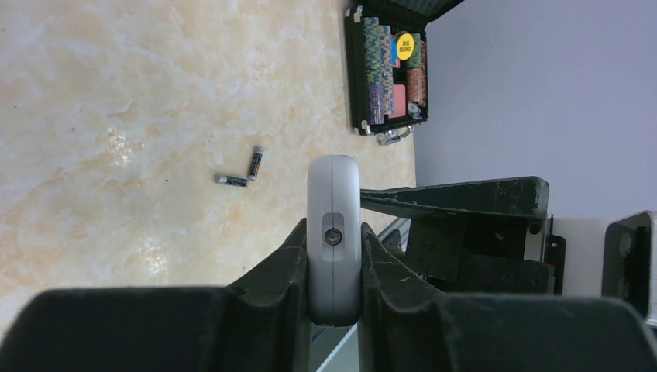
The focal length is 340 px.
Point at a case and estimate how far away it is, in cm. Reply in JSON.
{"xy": [404, 15], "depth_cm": 65.0}
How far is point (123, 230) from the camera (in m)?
0.29
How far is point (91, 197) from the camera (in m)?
0.27
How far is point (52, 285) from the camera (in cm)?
25.4
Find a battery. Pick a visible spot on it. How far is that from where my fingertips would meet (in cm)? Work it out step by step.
Where the fingertips would meet: at (333, 229), depth ≈ 14.9 cm
Battery: at (259, 150), depth ≈ 41.4 cm
Forward = object depth − fingertip depth = 41.4 − 14.9 = 26.5 cm
Right of the fingertips ≈ -9.2 cm
Down from the fingertips ≈ -6.3 cm
Total distance = √(forward² + right² + down²) = √(26.5² + (-9.2)² + (-6.3)²) = 28.8 cm
